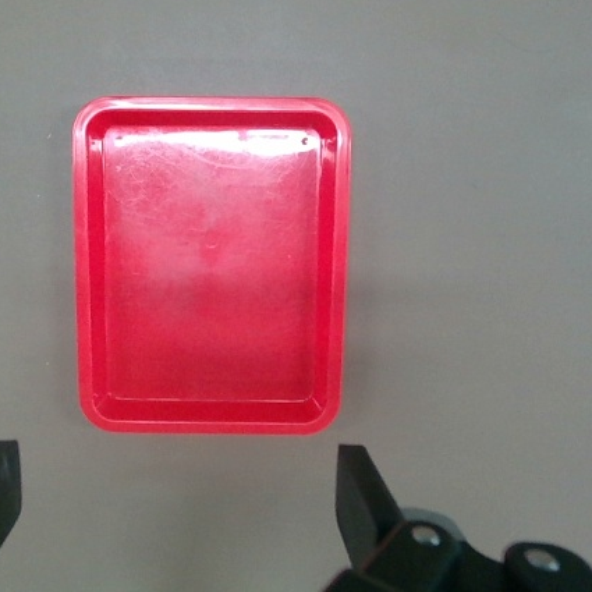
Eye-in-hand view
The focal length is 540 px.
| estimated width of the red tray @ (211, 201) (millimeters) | 262 |
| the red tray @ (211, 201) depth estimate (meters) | 0.545 |
